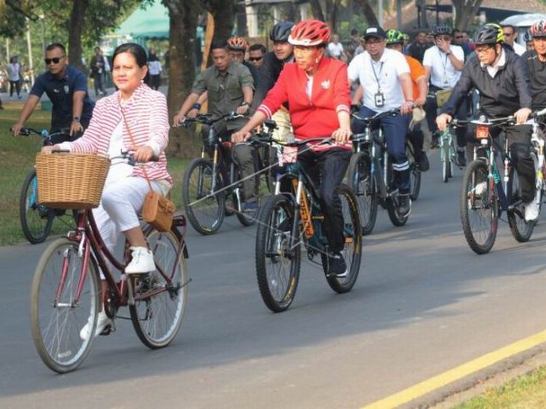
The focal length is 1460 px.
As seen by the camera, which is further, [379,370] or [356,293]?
[356,293]

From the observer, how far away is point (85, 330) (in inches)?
298

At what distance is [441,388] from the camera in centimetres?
681

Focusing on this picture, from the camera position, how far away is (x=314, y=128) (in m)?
9.89

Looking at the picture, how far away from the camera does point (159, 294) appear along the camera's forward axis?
815cm

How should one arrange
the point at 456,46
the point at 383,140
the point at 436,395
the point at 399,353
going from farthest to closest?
the point at 456,46 → the point at 383,140 → the point at 399,353 → the point at 436,395

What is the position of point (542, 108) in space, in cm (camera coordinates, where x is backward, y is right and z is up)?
(-1421, 262, 93)

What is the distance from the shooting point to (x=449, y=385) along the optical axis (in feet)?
22.6

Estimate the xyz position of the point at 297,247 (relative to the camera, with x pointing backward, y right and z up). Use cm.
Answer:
(-939, 16, -28)

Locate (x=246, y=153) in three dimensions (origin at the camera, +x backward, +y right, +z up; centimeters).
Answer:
(-1462, -27, 51)

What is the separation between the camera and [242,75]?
1527 cm

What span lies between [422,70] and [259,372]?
8277 mm

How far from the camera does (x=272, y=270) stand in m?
9.15

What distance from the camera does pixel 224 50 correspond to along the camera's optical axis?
49.5ft

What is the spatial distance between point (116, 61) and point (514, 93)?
17.2ft

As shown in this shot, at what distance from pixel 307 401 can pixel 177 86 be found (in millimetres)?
18876

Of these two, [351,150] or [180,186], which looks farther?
[180,186]

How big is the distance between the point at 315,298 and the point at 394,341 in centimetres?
180

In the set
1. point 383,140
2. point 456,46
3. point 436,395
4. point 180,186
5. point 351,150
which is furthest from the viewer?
point 456,46

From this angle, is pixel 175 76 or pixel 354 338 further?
pixel 175 76

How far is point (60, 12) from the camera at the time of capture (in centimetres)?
5366

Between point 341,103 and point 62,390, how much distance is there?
3.29 metres

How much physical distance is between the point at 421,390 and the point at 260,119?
319 cm
